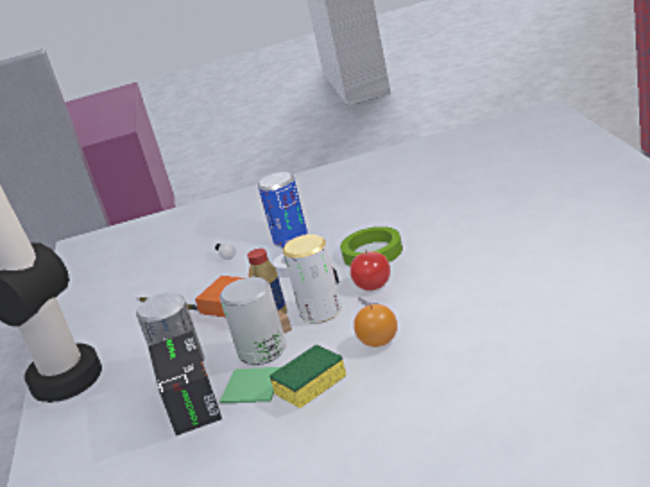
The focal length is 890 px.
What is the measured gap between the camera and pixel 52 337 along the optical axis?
4.234 ft

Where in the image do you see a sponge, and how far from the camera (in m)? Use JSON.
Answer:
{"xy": [308, 375], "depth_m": 1.174}

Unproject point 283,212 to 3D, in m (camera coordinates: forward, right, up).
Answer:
(1.566, -0.073, 0.054)

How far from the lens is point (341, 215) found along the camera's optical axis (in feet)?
5.49

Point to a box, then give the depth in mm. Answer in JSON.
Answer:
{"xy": [183, 384], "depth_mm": 1145}

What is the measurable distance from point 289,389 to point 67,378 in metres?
0.36

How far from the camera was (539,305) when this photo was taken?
1.27 metres

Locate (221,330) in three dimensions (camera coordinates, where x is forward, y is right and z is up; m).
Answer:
(1.395, -0.165, -0.137)

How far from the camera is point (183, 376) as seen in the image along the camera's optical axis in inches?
45.65

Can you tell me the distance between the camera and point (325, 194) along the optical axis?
5.834ft

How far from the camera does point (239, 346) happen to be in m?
1.28

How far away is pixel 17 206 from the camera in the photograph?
104.56 inches

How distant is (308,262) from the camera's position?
129.9 cm

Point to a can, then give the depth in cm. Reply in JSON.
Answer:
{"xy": [253, 321], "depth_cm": 124.6}

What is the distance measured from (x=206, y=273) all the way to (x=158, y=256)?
0.502 ft
